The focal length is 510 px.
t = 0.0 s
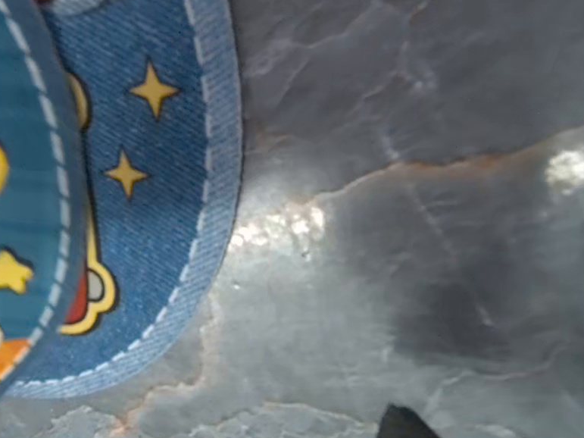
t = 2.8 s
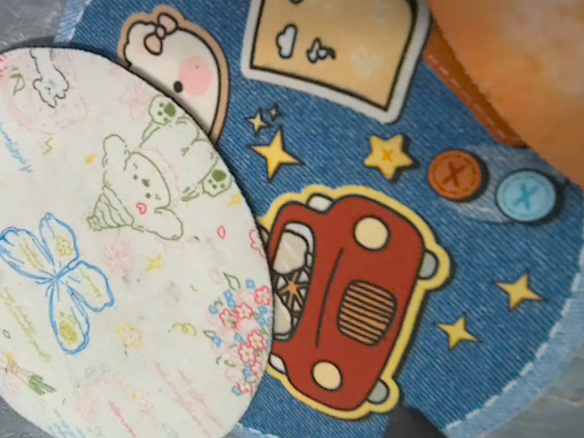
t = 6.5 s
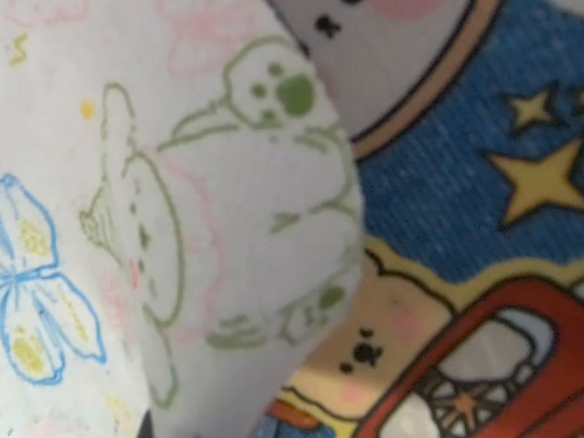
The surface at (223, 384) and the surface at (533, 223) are 2.0 in apart.
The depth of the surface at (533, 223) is 3.4 in.
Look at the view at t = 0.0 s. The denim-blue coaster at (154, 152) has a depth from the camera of 4.1 in.
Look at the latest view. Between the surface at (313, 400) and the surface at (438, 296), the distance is 1.4 in.
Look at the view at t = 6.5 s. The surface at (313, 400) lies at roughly 4.4 in from the camera.
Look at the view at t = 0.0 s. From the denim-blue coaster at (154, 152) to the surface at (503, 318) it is 2.9 in.
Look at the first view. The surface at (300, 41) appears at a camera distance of 3.6 in.
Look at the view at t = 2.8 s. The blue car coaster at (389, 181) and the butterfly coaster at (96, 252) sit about 4.4 in from each other.
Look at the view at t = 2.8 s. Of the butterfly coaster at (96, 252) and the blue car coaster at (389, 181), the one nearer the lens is the blue car coaster.
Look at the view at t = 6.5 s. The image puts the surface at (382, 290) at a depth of 3.8 in.
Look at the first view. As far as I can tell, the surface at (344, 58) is 3.6 in from the camera.
